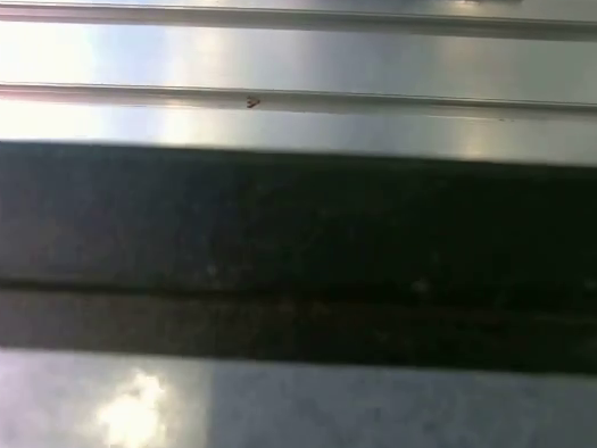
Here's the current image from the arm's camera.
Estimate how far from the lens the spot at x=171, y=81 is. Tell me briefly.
0.212 m.
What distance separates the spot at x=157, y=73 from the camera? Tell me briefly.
Somewhere near 0.212 m.
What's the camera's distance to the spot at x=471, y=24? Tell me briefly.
Close to 0.216 m.
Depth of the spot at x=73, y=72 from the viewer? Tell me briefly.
Close to 0.212 m.
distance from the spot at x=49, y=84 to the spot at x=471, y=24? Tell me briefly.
I'd say 0.202 m.
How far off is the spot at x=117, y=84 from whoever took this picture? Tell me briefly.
It's 0.211 m away.
